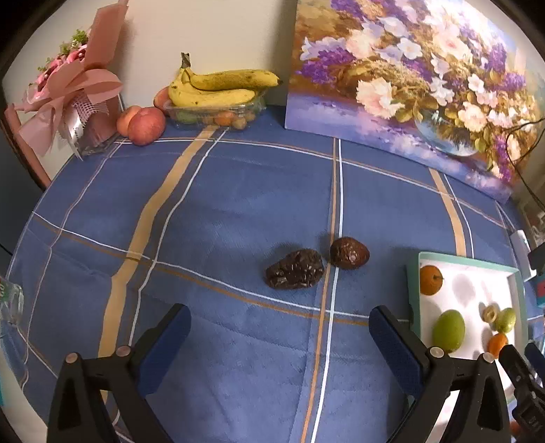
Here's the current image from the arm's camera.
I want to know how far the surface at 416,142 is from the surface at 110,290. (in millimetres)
roughly 520 mm
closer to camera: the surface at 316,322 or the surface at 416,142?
The nearer one is the surface at 316,322.
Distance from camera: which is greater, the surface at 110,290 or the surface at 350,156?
The surface at 350,156 is more distant.
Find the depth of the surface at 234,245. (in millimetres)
Somewhere near 226 mm.
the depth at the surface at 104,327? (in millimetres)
I'd estimate 164 mm.
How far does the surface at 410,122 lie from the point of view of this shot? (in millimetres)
292 mm from the camera.
